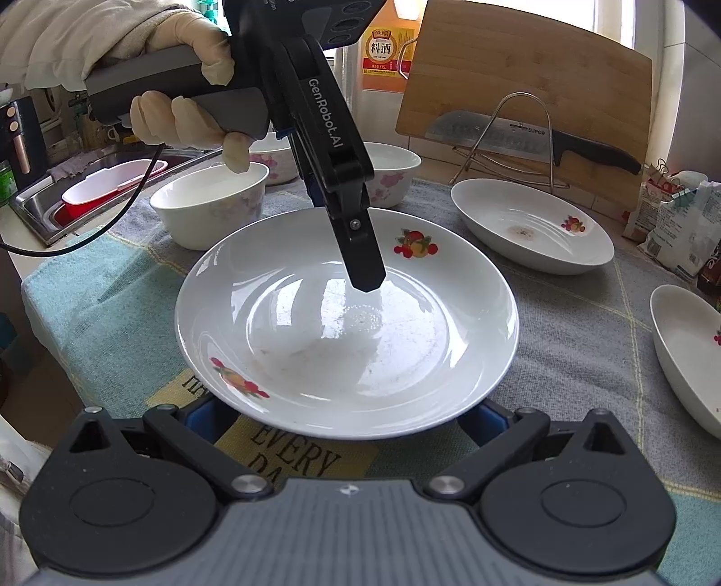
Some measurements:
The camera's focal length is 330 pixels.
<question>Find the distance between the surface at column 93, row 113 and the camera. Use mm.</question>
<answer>The surface at column 93, row 113 sits about 133 mm away.</answer>
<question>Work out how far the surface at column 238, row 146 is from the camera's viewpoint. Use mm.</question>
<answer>The camera is 166 mm from the surface at column 238, row 146.</answer>
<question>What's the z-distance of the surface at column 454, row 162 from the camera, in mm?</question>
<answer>Somewhere near 509 mm.</answer>
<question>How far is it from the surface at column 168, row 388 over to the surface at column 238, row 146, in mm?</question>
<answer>Estimated: 144 mm.</answer>
